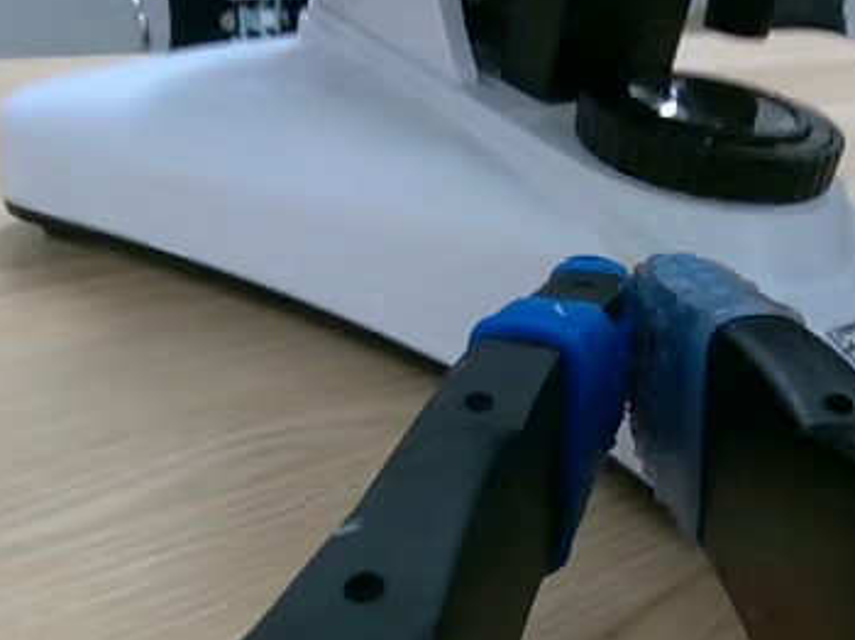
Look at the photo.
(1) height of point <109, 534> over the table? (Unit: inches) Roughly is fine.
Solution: 0
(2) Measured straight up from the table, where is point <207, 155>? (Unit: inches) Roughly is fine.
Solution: 2
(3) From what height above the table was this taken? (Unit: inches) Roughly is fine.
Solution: 6
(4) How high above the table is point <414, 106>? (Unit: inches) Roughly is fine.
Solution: 3
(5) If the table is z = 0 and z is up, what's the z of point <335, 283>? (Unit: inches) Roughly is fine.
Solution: 1
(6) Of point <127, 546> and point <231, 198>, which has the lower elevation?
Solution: point <127, 546>
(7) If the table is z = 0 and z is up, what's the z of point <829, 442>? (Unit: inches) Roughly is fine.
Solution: 4
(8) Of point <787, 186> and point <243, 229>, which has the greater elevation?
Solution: point <787, 186>
